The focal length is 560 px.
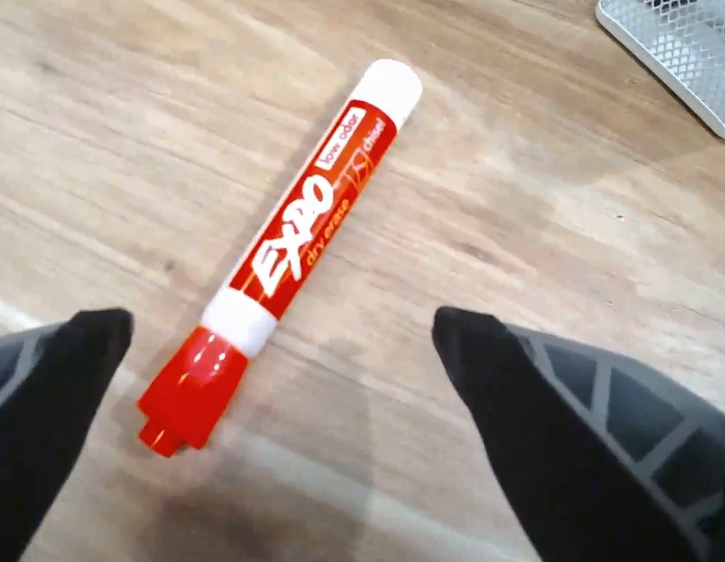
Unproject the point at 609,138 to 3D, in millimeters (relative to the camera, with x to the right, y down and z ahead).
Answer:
(82, -44, 183)

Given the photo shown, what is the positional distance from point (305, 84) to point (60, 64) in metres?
0.081

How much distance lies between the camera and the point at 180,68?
0.165 metres

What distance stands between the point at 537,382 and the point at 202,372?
73 mm

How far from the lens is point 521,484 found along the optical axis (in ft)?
0.314

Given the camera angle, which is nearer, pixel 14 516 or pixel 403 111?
pixel 14 516

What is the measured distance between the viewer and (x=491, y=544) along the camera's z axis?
143mm

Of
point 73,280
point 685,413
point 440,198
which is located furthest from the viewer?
point 440,198

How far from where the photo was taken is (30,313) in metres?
0.138

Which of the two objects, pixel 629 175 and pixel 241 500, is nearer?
pixel 241 500

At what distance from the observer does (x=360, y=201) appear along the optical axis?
16.2cm

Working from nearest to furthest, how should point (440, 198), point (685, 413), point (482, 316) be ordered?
point (685, 413) → point (482, 316) → point (440, 198)

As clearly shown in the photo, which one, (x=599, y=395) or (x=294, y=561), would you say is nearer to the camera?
(x=599, y=395)

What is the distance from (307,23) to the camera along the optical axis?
0.178m

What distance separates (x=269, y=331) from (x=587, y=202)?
4.11 inches

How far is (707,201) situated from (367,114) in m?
0.117

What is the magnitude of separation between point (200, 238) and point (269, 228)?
0.023m

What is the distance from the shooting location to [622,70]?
0.193 metres

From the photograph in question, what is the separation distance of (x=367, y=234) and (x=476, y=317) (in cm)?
4.9

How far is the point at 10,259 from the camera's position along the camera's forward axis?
141mm

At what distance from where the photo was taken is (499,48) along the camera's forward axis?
7.36 inches

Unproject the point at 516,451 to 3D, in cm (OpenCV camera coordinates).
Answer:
(2.5, 2.8, 9.7)

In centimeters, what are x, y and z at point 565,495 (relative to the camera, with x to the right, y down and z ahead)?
(2.9, 3.1, 8.5)
